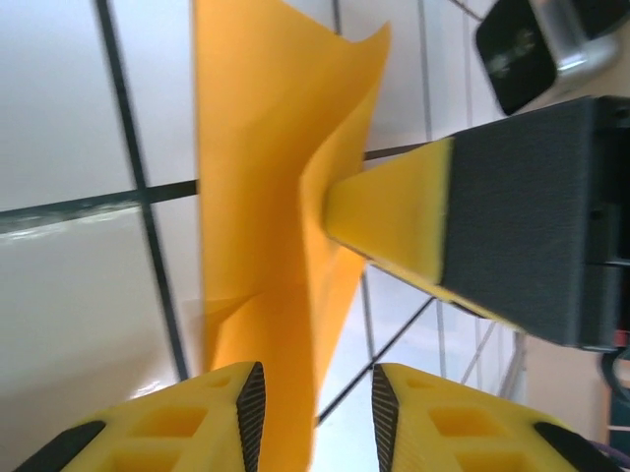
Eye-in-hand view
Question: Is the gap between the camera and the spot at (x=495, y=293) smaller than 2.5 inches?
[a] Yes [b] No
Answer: [b] No

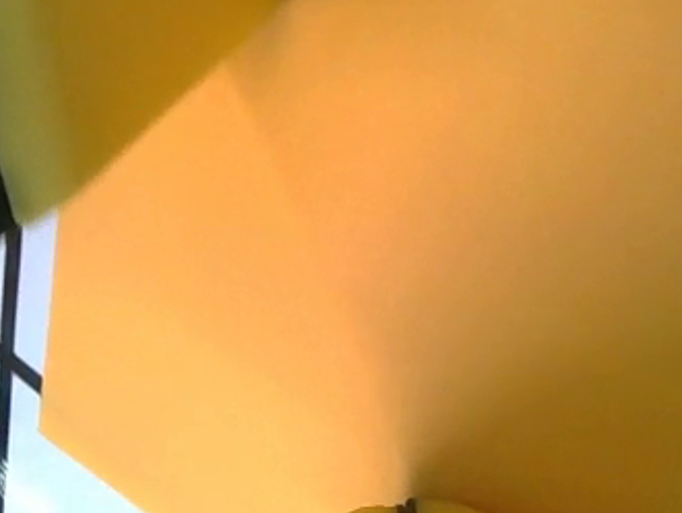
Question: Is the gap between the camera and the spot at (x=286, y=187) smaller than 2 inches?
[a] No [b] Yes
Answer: [a] No

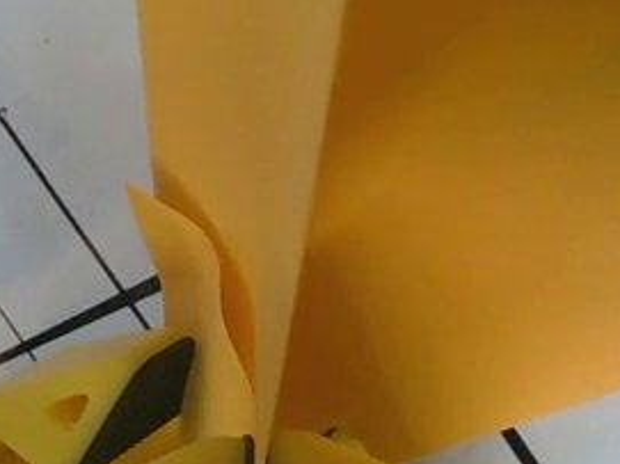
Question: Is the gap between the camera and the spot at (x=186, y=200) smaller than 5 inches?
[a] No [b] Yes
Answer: [a] No

